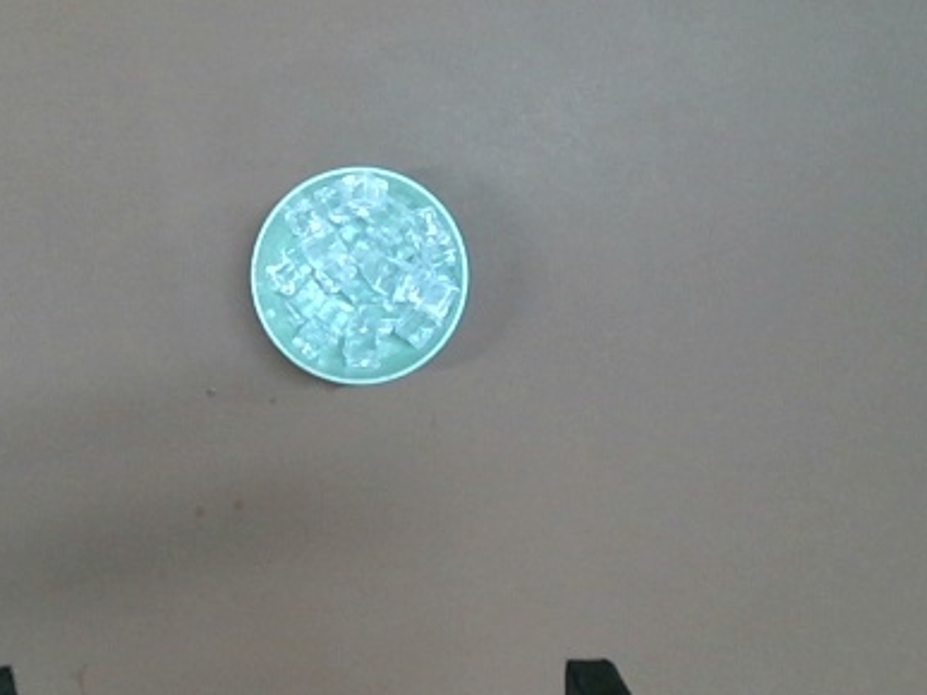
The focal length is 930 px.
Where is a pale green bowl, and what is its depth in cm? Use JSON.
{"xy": [401, 363], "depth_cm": 58.5}
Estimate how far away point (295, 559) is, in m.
0.651
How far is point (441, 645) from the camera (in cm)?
65.7
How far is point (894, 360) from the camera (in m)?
0.625
